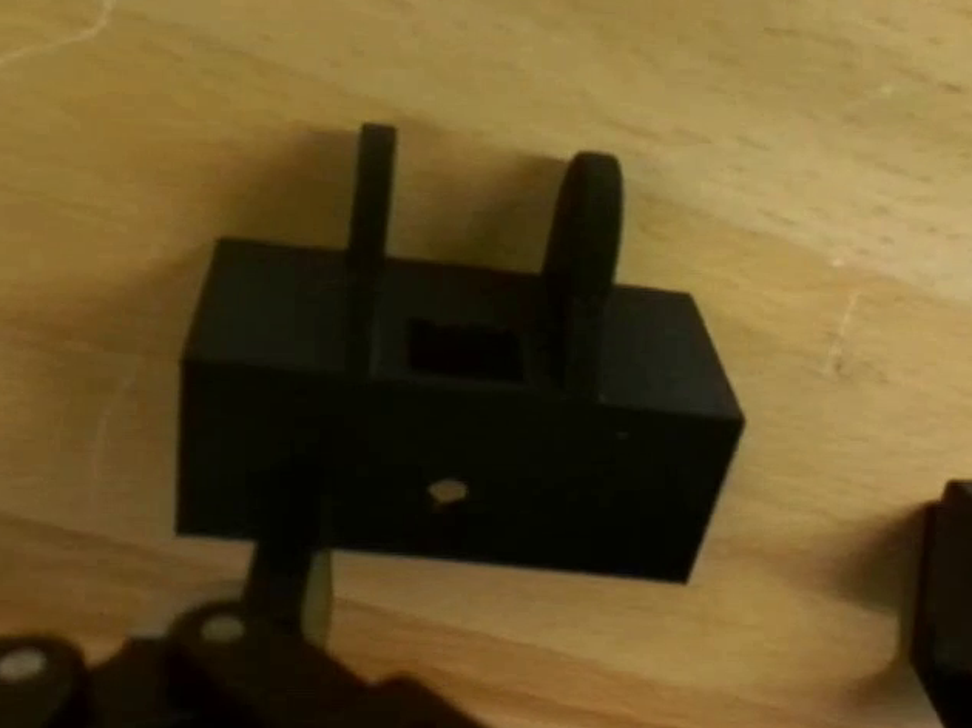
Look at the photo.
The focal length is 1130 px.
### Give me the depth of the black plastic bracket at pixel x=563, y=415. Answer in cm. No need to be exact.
15 cm.

